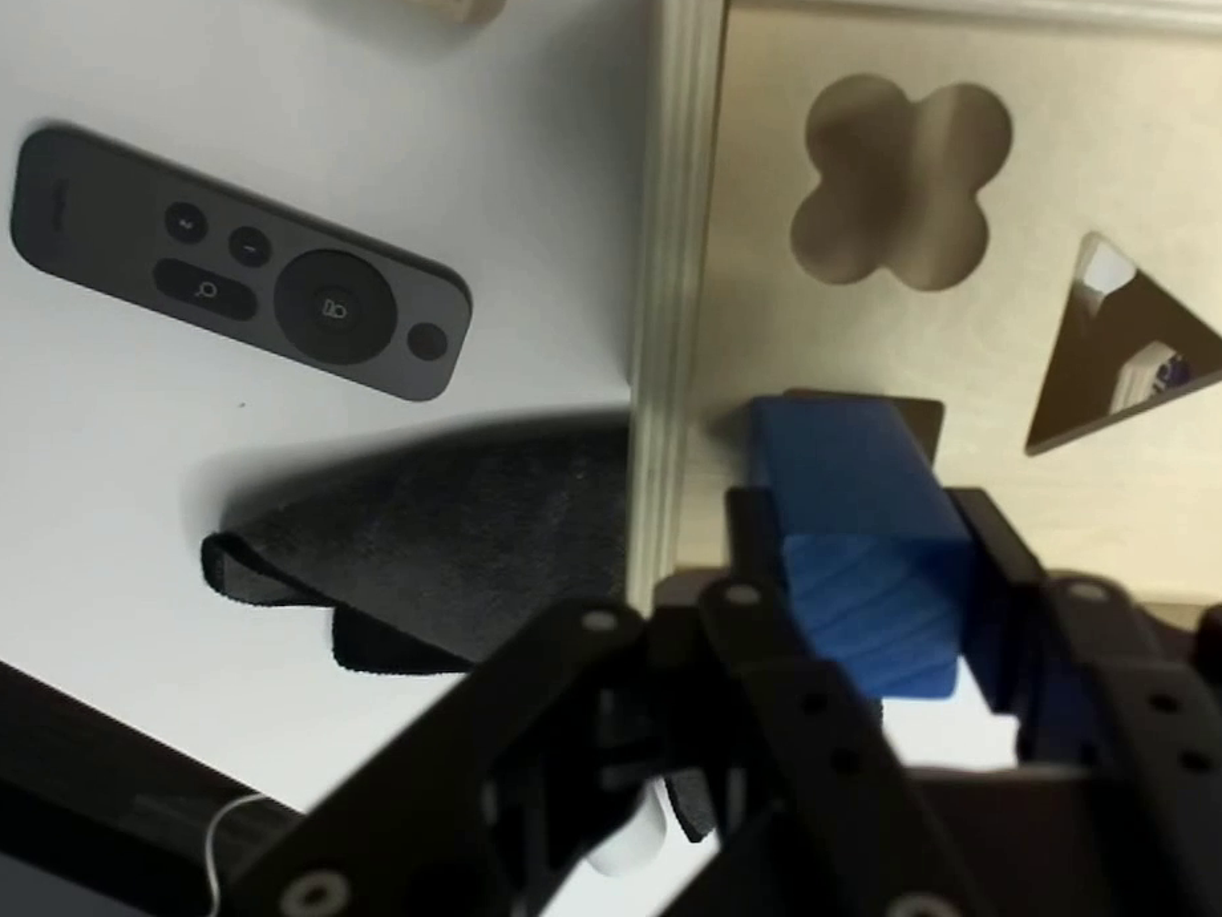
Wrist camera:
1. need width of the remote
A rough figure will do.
48 mm
